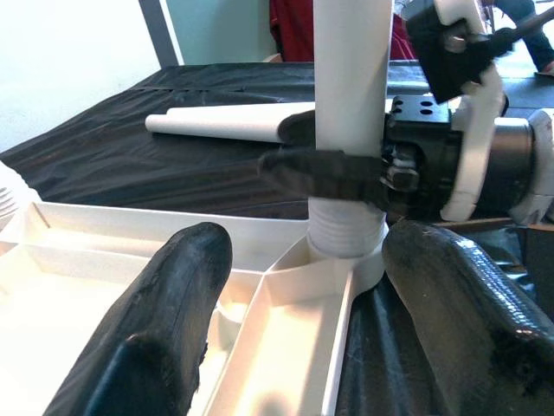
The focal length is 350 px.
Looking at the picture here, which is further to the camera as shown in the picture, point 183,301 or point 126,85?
point 126,85

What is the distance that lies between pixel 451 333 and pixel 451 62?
0.414 feet

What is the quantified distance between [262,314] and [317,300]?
0.035 metres

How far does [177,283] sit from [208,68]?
91.4 cm

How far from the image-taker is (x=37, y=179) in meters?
0.464

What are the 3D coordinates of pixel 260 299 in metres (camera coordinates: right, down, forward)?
(-0.013, 0.054, 0.208)

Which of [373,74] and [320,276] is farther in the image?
[320,276]

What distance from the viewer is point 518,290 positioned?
63mm

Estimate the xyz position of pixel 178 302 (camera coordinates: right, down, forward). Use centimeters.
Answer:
(-2.0, 1.8, 6.6)

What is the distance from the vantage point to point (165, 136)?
518mm

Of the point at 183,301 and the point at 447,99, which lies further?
the point at 447,99

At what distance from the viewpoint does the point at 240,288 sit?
0.219 m

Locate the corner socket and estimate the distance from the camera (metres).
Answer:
(346, 261), 0.214 metres

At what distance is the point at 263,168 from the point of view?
0.658 ft

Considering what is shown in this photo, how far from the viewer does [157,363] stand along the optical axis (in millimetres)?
60

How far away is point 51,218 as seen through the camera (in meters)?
0.305

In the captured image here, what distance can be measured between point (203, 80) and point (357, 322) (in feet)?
2.418

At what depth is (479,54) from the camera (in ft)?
0.473
